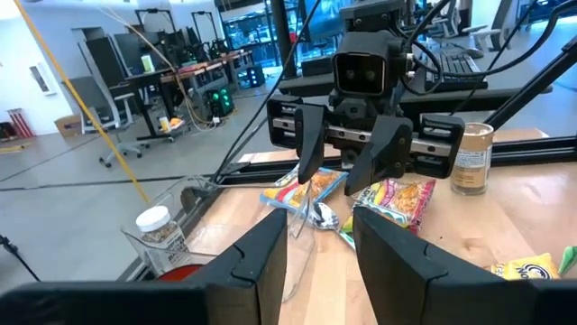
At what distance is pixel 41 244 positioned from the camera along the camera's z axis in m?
2.251

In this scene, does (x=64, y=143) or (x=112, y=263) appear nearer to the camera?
(x=112, y=263)

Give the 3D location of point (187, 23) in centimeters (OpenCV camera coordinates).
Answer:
(-177.6, -245.7, 501.0)

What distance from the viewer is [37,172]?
3.924 meters

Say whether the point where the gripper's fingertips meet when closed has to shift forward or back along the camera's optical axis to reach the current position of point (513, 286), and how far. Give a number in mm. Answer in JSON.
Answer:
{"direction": "back", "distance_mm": 71}

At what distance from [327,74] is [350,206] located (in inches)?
23.75

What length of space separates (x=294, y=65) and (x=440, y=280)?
1058 mm

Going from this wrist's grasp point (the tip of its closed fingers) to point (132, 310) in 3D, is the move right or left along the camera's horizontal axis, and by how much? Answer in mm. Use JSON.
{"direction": "left", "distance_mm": 30}

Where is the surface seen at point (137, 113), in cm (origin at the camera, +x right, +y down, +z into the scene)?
(-219.2, -74.5, 415.2)

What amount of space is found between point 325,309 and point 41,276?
7.560ft

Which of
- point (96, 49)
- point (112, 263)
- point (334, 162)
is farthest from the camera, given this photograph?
point (96, 49)

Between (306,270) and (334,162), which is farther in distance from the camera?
(334,162)

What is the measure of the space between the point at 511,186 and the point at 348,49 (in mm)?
426

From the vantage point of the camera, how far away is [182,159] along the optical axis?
335.1cm

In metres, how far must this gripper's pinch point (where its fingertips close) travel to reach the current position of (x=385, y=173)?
0.169

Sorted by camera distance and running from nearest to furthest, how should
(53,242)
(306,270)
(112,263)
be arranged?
(306,270)
(112,263)
(53,242)

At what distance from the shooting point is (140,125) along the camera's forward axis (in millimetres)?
4307

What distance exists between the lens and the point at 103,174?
3402 mm

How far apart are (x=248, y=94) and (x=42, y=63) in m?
3.482

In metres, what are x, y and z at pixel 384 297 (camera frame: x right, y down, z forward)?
(0.026, 0.036, 0.080)

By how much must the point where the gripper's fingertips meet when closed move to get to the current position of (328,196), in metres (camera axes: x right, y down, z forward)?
(0.063, 0.041, 0.458)

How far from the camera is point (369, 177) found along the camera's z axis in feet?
0.770

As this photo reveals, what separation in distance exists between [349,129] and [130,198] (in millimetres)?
2889

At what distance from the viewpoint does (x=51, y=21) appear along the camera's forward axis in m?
4.207

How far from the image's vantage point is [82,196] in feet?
9.700

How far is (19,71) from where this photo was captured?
4.913 meters

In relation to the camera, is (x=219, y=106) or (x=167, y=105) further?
(x=219, y=106)
